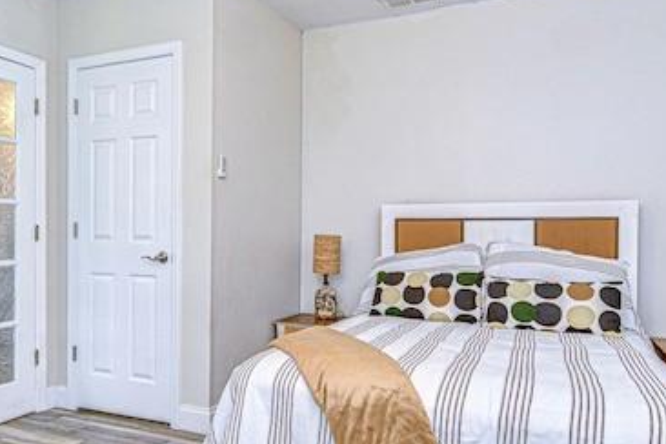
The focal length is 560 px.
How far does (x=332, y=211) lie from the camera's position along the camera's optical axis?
4.23 meters

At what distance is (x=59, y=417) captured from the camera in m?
3.45

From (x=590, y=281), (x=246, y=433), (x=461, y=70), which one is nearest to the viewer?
(x=246, y=433)

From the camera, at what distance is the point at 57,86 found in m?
3.66

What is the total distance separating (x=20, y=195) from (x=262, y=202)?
1.53m

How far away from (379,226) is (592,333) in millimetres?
1678

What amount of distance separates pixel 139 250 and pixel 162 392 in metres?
0.88

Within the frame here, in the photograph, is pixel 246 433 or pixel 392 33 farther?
pixel 392 33

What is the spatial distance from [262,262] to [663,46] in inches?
111

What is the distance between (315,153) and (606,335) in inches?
93.3

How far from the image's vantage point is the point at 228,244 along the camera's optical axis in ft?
11.2

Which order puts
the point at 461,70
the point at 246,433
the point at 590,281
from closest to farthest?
the point at 246,433 → the point at 590,281 → the point at 461,70

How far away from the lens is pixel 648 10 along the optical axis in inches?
136

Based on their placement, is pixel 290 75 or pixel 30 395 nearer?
pixel 30 395

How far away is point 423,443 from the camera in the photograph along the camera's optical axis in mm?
1735

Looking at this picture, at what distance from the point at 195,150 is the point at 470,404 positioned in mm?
2203

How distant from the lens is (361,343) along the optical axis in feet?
7.36

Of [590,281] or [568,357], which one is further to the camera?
[590,281]

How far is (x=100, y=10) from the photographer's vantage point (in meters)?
3.56

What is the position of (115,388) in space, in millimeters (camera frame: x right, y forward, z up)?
(-1381, 3498, -1053)

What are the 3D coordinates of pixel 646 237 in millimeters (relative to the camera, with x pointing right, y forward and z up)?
(1888, 3451, -92)

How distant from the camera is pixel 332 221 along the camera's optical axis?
4.23 m

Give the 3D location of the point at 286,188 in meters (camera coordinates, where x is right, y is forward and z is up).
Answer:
(-0.35, 4.10, 0.25)
